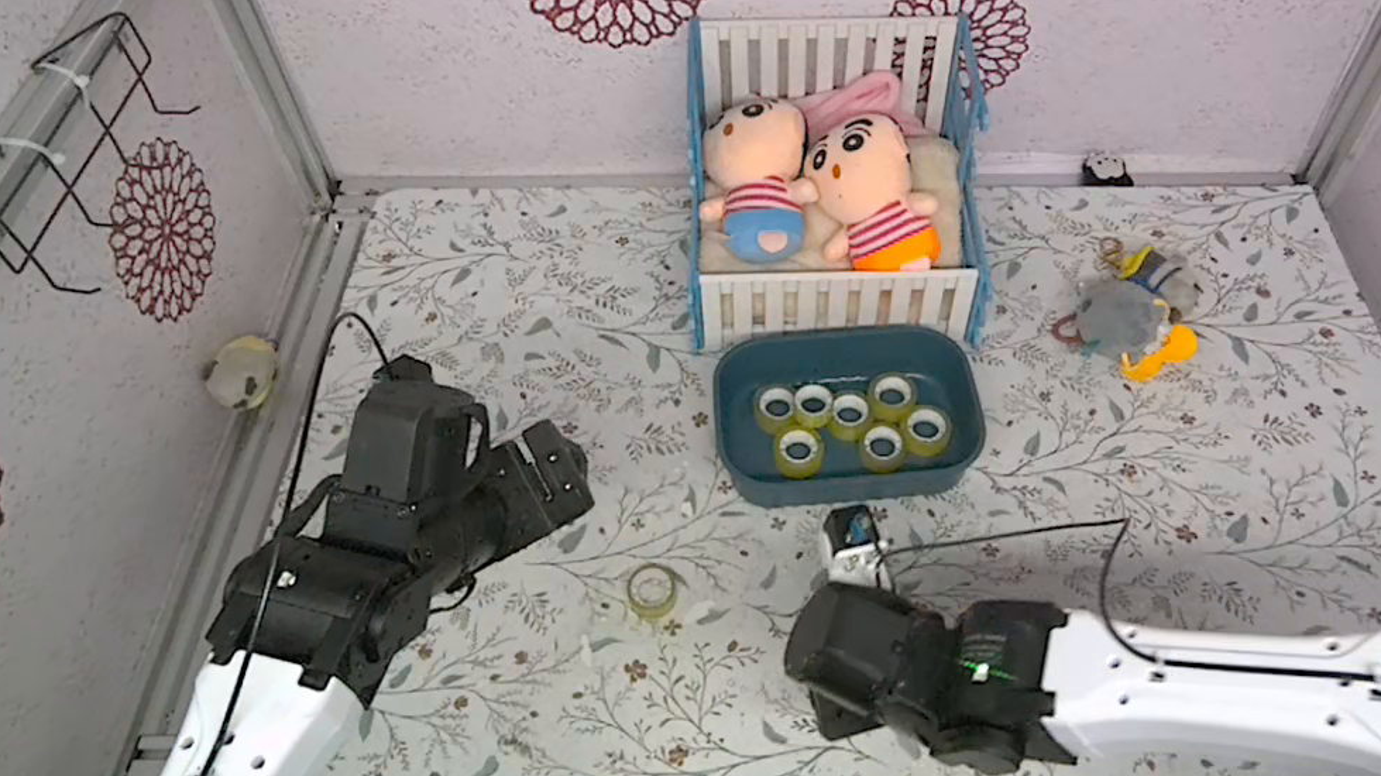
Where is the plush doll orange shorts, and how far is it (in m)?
(859, 177), 1.042 m
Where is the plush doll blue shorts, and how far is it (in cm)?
(756, 155), 107.8 cm
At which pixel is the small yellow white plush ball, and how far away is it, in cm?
(244, 368), 104.7 cm
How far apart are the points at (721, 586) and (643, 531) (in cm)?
9.1
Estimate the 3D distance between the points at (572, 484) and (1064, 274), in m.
0.67
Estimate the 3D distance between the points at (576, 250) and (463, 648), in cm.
45.1
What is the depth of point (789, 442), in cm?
100.8
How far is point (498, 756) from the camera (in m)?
0.84
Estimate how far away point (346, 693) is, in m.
0.50
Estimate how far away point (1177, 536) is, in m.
0.96
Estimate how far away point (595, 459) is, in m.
1.01
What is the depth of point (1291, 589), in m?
0.92
